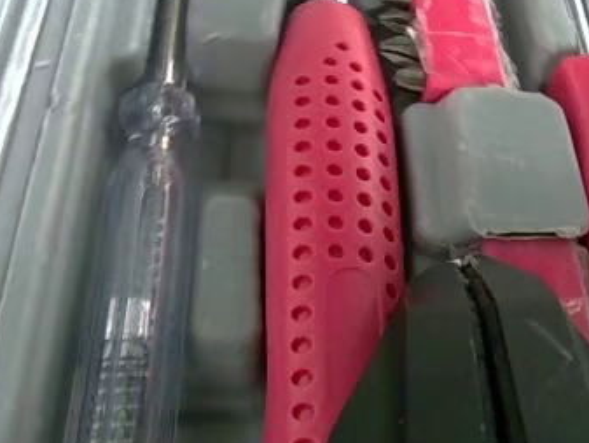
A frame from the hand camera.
Q1. Quick check: how far is the point at 194,337 from the point at 352,249, in cm?
A1. About 2.5 centimeters.

Q2. Given the point at 537,377 and the point at 310,384, return the one closer to the camera.
A2. The point at 537,377.

Q3. How much farther than the point at 194,337 is the point at 119,60 from the camera, in cm?
A3. About 2.1 centimeters.

Q4. how far is it the point at 182,249 to the point at 119,60
I need it in cm.
A4. About 3.7 centimeters.

Q5. Quick one: depth of the point at 352,249, in cm?
A5. About 9.9 centimeters.

Q6. How far is the point at 310,384 to the point at 537,377, in cm?
A6. About 3.3 centimeters.

Q7. Let me know the depth of the point at 100,244. I need it in cm.
A7. About 10.2 centimeters.

Q8. What's the distance from my viewpoint to the point at 182,249, in cm?
A8. About 10.1 centimeters.

